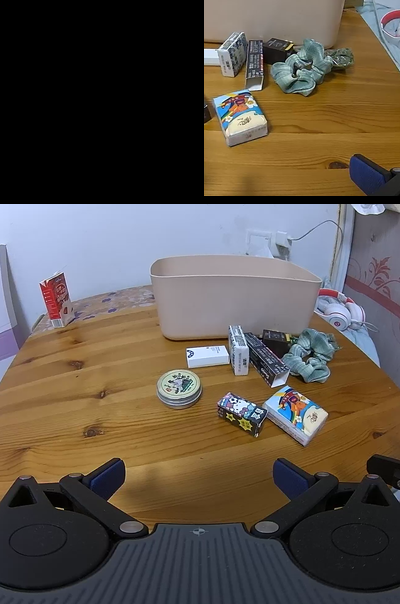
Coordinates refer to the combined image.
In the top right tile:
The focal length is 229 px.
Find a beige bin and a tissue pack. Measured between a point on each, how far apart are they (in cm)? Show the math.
Beige bin: at (266, 10), depth ≈ 35.0 cm
Tissue pack: at (240, 117), depth ≈ 25.0 cm
Gap across the image ≈ 16.8 cm
Depth gap = 35.0 - 25.0 = 10.0 cm
Straight-line distance = sqrt(gap across the image^2 + depth gap^2) = sqrt(16.8^2 + 10.0^2) = 19.6 cm
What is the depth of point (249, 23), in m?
0.37
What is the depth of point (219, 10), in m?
0.36
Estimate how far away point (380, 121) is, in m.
0.28
